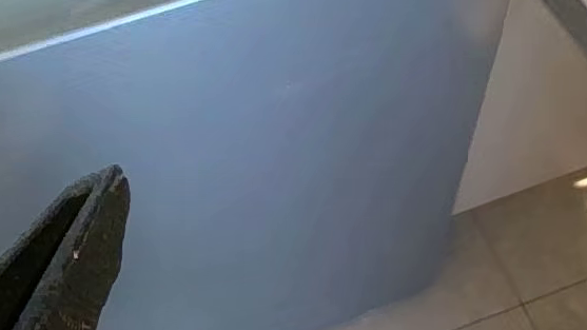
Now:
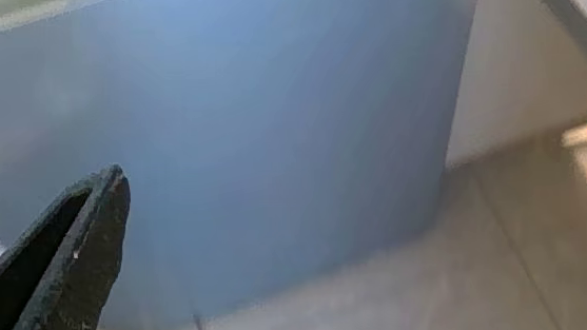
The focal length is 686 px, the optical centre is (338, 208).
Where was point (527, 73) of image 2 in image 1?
[543, 119]
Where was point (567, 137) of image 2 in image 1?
[582, 181]
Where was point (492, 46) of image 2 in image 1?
[507, 93]
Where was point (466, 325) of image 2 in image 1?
out of view
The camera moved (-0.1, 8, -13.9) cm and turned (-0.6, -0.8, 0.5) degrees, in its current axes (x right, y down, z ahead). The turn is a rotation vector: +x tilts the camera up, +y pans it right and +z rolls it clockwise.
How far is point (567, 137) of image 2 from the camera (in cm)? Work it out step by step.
Match in image 1: (582, 181)
Lens distortion: small
Corrected for the turn = (582, 181) rotated by (0.6, 0.8, -0.5) degrees = (593, 171)
Parallax in y = 171 − 137 = 34 px
Pixels from centre = 171 − 208 = -37 px
Depth = (focal length × move down − pixels from centre × move ahead) ÷ parallax = (686 × 8 − (-37) × (-13.9)) ÷ 34 = (5488 − 514.3) ÷ 34 = 4973.7 ÷ 34 = 146.3 cm
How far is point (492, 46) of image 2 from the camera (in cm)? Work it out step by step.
Match in image 1: (507, 93)
Lens distortion: small
Corrected for the turn = (507, 93) rotated by (0.6, 0.8, -0.5) degrees = (516, 84)
Parallax in y = 84 − 46 = 38 px
Pixels from centre = 84 − 208 = -124 px
Depth = (focal length × move down − pixels from centre × move ahead) ÷ parallax = (686 × 8 − (-124) × (-13.9)) ÷ 38 = (5488 − 1723.6) ÷ 38 = 3764.4 ÷ 38 = 99.1 cm
